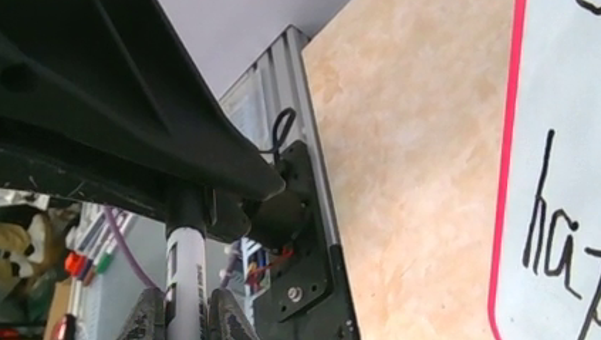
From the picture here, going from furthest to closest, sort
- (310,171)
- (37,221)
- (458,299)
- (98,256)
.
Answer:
1. (37,221)
2. (98,256)
3. (310,171)
4. (458,299)

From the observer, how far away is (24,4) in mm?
155

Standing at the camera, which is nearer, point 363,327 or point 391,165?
point 363,327

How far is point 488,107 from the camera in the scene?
508 mm

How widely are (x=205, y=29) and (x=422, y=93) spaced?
350mm

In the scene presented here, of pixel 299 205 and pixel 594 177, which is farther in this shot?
pixel 299 205

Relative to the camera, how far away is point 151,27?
0.620ft

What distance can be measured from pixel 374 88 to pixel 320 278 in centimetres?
19.9

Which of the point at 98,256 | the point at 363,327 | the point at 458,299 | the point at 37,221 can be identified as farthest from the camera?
the point at 37,221

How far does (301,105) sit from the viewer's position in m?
0.71

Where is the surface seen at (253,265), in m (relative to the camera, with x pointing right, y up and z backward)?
(-0.051, -0.101, -0.647)

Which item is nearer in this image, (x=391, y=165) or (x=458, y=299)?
(x=458, y=299)

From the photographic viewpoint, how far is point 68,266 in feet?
3.42

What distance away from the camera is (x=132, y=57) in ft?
0.59

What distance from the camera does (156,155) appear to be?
0.540 ft

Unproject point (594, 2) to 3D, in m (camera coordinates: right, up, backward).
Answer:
(0.103, 0.059, -0.239)

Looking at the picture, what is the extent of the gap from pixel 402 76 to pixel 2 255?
3247 mm

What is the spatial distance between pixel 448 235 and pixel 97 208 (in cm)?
73.5

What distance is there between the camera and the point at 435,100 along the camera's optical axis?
558 mm

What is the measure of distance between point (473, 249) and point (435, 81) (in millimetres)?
174

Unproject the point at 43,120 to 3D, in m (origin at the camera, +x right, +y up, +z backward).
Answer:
(-0.066, 0.013, -0.151)

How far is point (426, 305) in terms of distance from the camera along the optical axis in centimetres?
46.6

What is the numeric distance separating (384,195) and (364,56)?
18.2 cm
